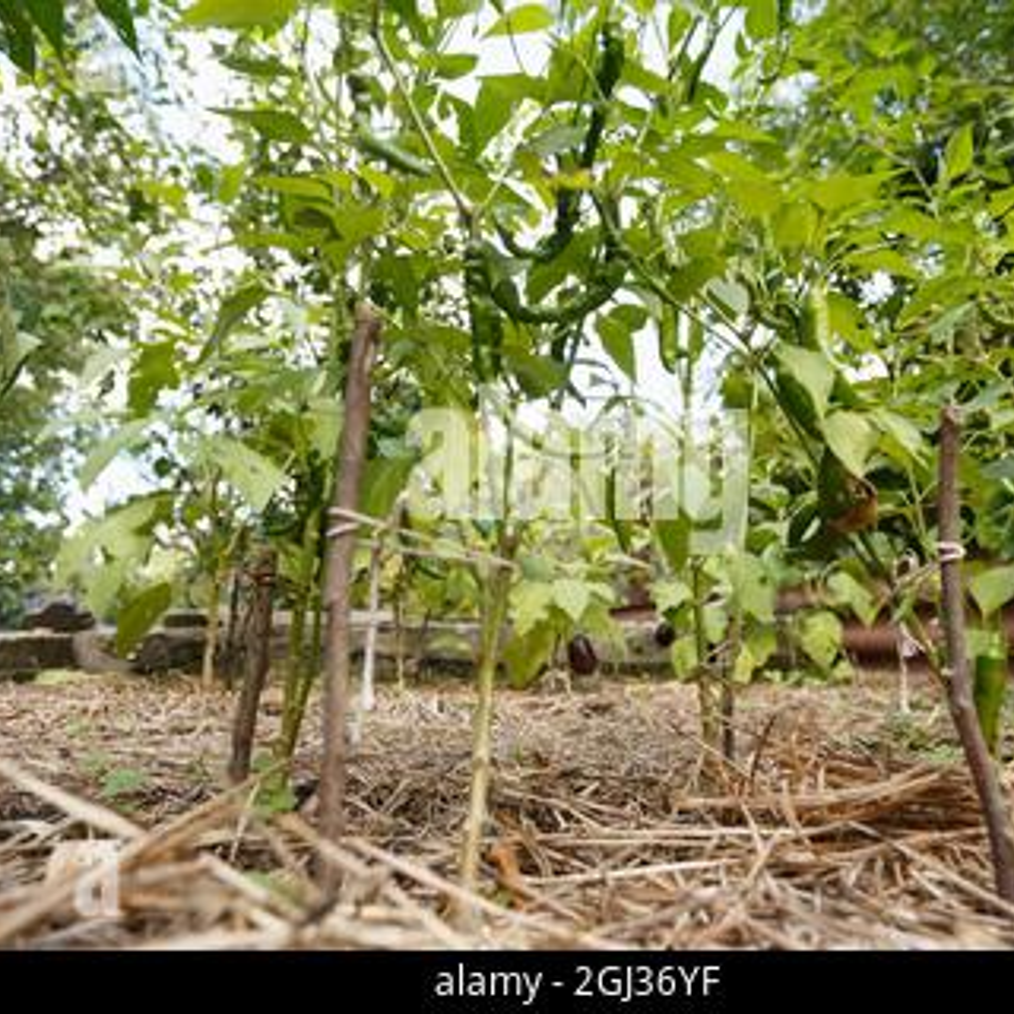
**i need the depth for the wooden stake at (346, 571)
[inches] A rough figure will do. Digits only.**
28

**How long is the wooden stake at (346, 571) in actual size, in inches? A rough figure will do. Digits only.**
16

